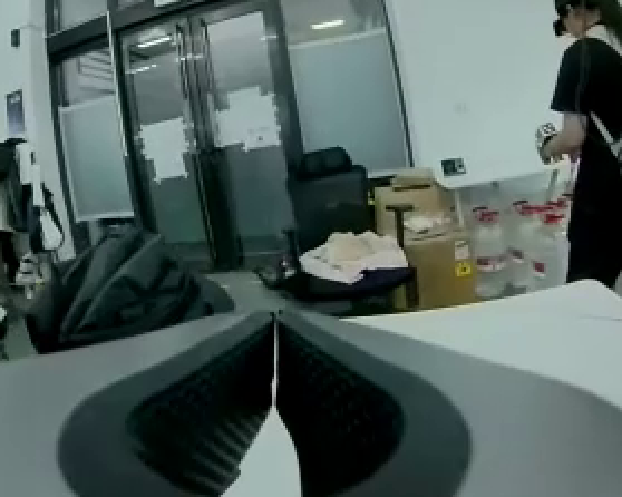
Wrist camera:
Between the surface at (x=484, y=293) and the surface at (x=458, y=192), how far is it, in centimeters? Roughly is fine. Just the number.
67
Would the surface at (x=154, y=177) be more than 100 cm from the camera in this shot?
Yes
I'm wondering how far the surface at (x=154, y=177) is from the surface at (x=440, y=255). (in centimeters) Roughly is fine. Just the number.
255
